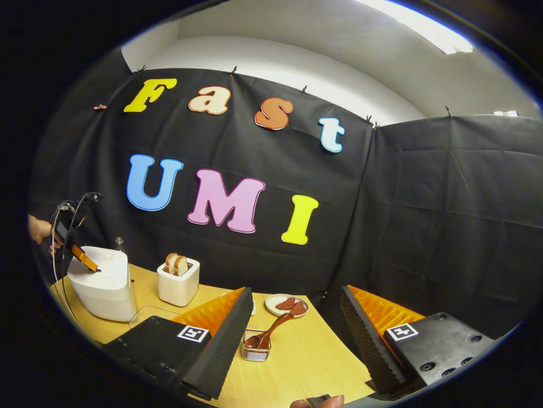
Q: Distance from camera to point <249, 187>: does it exceed 90 inches? Reply YES or NO.
A: NO
Q: What depth would a depth sensor at the camera report for point <328, 338>? Answer in a sentence.
A: Along the camera's viewing axis, point <328, 338> is 17.9 inches out.
Q: Need depth of point <404, 150> from the camera. Answer in a sentence.
A: In this image, the depth of point <404, 150> is roughly 33.0 inches.
Q: So how far away from us is point <266, 254> in this picture? Answer in a sentence.
A: The camera sees point <266, 254> at a depth of 37.3 inches.
Q: Judge whether point <296, 110> lies more than 26 inches away from the camera. Reply YES or NO.
A: YES
Q: Need depth of point <217, 167> from the camera. Answer in a sentence.
A: In this image, the depth of point <217, 167> is roughly 35.3 inches.
Q: Is distance camera to point <366, 198> smaller than 80 inches? Reply YES or NO.
A: YES
